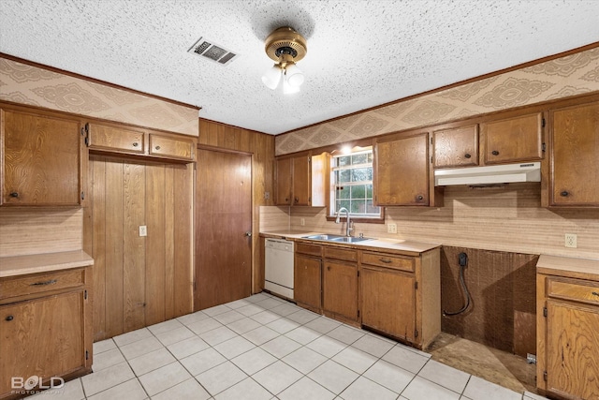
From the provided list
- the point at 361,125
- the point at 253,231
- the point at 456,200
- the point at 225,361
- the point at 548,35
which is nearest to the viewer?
the point at 548,35

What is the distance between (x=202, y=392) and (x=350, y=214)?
2.65 meters

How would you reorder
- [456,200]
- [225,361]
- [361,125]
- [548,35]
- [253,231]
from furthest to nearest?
1. [253,231]
2. [361,125]
3. [456,200]
4. [225,361]
5. [548,35]

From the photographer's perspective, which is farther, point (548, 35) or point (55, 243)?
point (55, 243)

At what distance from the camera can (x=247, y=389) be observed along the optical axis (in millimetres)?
2008

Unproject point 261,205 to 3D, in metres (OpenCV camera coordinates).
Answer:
(-0.59, 0.09, 4.29)

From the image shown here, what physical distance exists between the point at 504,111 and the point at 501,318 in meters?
1.87

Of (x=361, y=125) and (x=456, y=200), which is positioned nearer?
(x=456, y=200)

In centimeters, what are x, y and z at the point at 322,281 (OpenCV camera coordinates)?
(28, 99, 332)

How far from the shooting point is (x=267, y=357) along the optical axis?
2420mm

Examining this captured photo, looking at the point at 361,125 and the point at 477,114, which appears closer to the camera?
the point at 477,114

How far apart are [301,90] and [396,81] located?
3.02 feet

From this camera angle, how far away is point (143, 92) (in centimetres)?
286

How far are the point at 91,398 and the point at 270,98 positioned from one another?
9.70 ft

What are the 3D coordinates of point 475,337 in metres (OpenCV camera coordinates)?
(1.72, 1.34, 2.66)

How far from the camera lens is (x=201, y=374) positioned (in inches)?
86.0

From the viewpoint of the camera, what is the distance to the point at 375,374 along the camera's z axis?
2.18 m

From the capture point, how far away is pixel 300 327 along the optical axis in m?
3.02

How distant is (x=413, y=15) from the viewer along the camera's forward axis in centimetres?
169

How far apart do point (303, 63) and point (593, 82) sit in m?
2.15

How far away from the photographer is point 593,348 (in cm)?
175

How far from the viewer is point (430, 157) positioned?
2.77 meters

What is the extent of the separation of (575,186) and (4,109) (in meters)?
4.39
